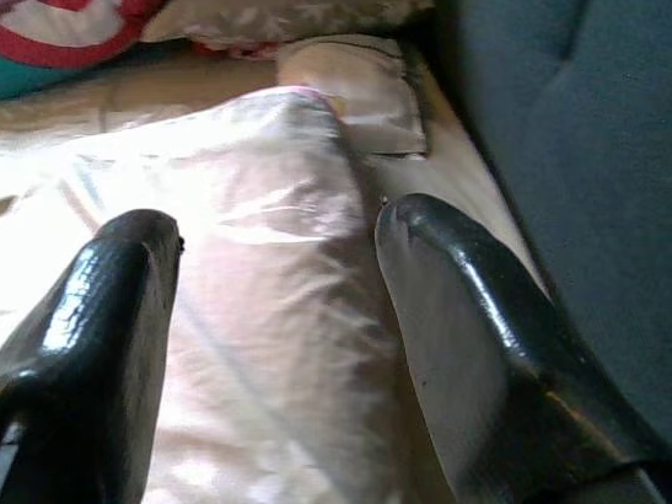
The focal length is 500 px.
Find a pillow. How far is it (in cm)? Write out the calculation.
Pixel: (220, 20)
Opposite edges: (152, 20), (406, 20)
Size in pixels = 406 − 152 = 254 px
Real size ≈ 37.1 cm
Distance = focal length × real size / size in pixels = 500 × 37.1 / 254 = 73.0 cm
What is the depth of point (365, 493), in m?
0.248
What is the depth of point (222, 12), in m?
0.719
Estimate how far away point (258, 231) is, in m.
0.379
